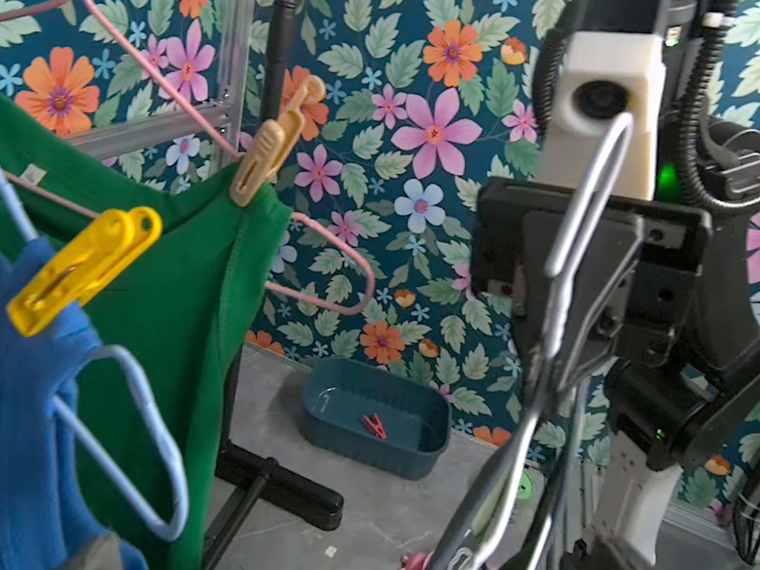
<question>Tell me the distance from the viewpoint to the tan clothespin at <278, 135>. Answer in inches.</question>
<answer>10.9</answer>
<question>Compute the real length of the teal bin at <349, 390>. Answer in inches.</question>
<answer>10.3</answer>
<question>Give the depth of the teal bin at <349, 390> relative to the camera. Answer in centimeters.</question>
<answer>102.2</answer>
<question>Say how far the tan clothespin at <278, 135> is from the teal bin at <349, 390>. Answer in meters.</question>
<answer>0.802</answer>
